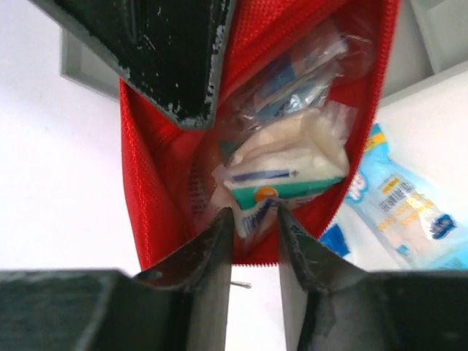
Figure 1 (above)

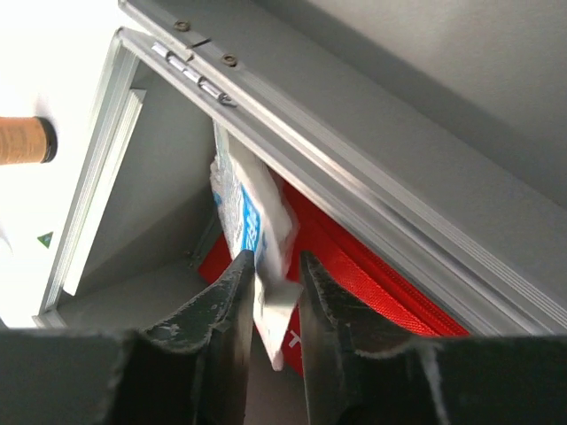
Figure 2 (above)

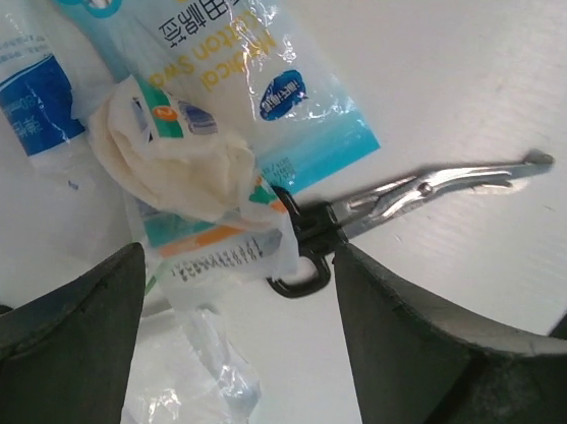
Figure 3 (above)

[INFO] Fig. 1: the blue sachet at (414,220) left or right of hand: right
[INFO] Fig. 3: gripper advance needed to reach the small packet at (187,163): 4 centimetres
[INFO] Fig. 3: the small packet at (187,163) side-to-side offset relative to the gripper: left: 2 centimetres
